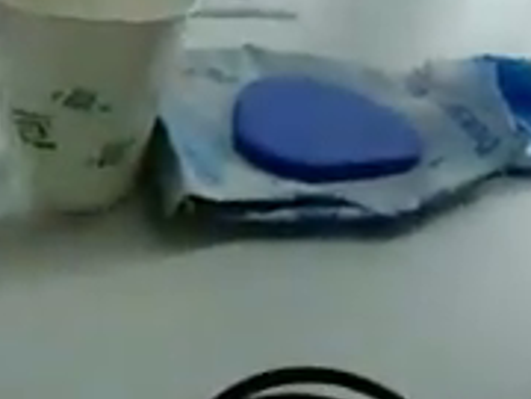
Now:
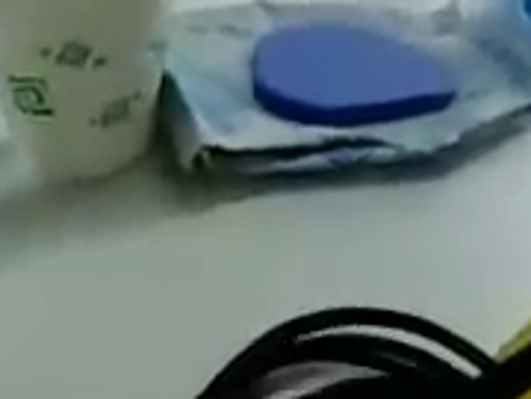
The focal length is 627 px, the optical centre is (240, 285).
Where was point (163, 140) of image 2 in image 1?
[150, 181]
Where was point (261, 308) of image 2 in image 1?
[223, 364]
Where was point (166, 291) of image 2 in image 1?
[145, 327]
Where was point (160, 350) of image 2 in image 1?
[138, 381]
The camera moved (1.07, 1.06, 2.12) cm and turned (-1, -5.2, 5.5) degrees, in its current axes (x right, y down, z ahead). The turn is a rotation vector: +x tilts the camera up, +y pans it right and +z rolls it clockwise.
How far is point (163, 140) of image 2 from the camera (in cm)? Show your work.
Match in image 1: (150, 181)
Lens distortion: small
Without the rotation = (150, 181) rotated by (1, 5.2, -5.5) degrees = (197, 177)
Shift in y = 177 - 140 = 37 px
Pixels from centre = 177 - 285 = -108 px
Depth = (focal length · move down - pixels from centre · move ahead) / shift = (627 · 1.06 - (-108) · 2.12) / 37 = (664.62 - (-228.96)) / 37 = 893.58 / 37 = 24.2 cm
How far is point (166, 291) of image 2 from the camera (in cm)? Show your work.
Match in image 1: (145, 327)
Lens distortion: small
Without the rotation = (145, 327) rotated by (1, 5.2, -5.5) degrees = (206, 322)
Shift in x = 206 - 166 = 40 px
Pixels from centre = 206 - 240 = -34 px
Depth = (focal length · move right - pixels from centre · move ahead) / shift = (627 · 1.07 - (-34) · 2.12) / 40 = (670.89 - (-72.08)) / 40 = 742.97 / 40 = 18.6 cm
